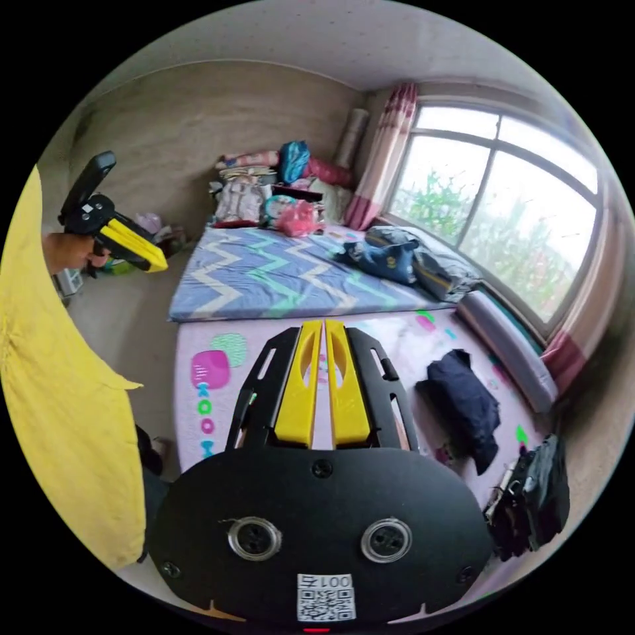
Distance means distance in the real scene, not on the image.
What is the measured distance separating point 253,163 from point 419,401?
2831 millimetres

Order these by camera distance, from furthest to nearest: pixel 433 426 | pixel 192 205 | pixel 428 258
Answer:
1. pixel 192 205
2. pixel 428 258
3. pixel 433 426

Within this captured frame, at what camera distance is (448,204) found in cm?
158.5

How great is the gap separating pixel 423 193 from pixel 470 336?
1.91 m

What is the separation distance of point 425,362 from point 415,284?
30.11 inches

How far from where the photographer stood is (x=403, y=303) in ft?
3.54

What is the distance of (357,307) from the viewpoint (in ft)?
3.05

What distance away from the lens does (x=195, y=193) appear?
180.9 centimetres

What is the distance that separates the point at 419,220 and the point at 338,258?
162.6cm

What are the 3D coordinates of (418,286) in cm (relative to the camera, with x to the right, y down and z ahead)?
(77.2, -31.5, 133.6)

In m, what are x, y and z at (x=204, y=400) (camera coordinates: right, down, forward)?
(-0.348, 0.222, 0.470)

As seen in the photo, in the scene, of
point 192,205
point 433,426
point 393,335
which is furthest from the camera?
point 192,205

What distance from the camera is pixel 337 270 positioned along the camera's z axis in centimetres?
116.2

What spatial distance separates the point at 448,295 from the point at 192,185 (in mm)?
3200

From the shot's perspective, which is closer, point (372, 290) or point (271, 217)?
point (372, 290)

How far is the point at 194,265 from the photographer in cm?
84.2

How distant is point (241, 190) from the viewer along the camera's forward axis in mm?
1387

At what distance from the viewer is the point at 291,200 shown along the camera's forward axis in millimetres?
1554

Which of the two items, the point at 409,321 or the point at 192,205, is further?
the point at 192,205

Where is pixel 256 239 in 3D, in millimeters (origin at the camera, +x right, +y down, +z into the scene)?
(-471, -639, 1257)

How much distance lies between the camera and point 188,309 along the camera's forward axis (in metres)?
0.63

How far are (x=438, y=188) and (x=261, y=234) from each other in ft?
6.99

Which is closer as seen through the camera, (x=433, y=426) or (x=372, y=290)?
(x=433, y=426)
